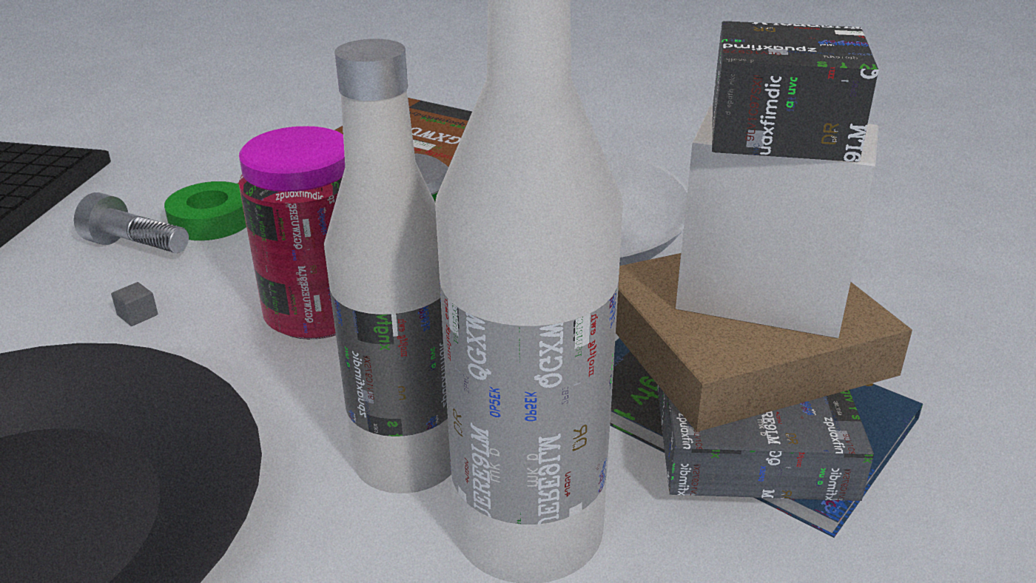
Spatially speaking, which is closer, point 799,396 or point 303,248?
point 799,396

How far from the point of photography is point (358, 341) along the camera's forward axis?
457 millimetres

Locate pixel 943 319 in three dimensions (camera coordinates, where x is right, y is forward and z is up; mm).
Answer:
(286, 641, -19)

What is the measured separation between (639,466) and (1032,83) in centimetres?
75.1

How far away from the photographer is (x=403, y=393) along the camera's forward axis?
47.1cm

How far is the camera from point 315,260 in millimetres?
589

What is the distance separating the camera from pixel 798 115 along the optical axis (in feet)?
1.420

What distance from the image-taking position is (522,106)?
0.347 meters

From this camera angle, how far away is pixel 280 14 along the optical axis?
1236mm

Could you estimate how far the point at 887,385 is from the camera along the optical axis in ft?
1.907

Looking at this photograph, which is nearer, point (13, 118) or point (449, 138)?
point (449, 138)

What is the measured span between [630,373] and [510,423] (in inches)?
7.30

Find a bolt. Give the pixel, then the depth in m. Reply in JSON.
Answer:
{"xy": [116, 223], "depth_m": 0.710}

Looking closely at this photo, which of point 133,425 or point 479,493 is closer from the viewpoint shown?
point 479,493

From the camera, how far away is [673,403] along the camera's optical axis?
49.6 cm

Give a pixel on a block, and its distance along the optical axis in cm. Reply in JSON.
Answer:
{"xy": [135, 303], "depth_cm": 63.3}

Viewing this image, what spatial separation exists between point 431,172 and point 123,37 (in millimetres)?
802

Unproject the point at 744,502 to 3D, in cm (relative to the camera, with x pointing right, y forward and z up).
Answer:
(11.9, 50.0, -11.1)

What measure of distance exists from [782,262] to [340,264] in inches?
8.59
